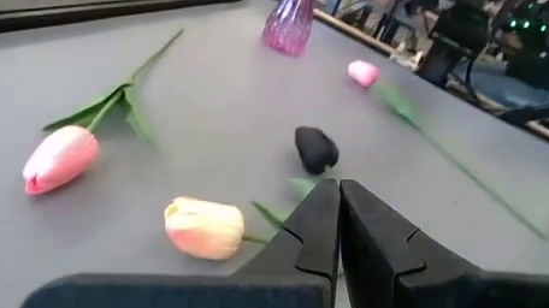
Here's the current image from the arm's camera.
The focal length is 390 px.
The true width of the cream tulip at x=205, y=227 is 3.3 cm.
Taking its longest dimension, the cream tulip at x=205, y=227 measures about 4.7 cm.
